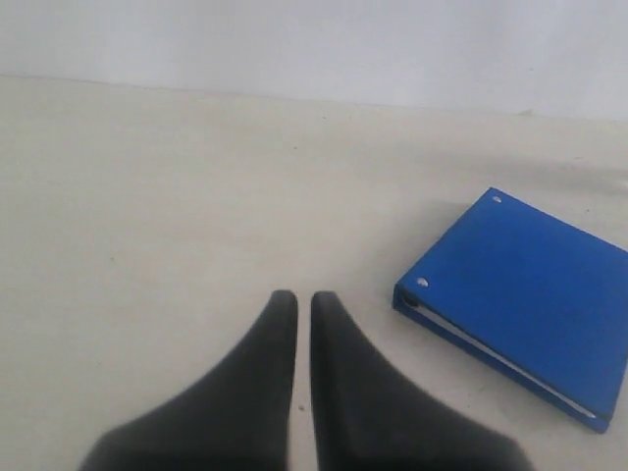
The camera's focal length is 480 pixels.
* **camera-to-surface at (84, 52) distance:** 64 cm
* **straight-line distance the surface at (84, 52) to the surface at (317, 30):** 31 cm
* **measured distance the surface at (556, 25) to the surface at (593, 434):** 53 cm
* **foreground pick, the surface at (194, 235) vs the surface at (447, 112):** the surface at (194, 235)
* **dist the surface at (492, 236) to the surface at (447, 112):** 32 cm
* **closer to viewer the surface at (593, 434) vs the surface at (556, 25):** the surface at (593, 434)
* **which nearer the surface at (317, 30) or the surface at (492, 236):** the surface at (492, 236)
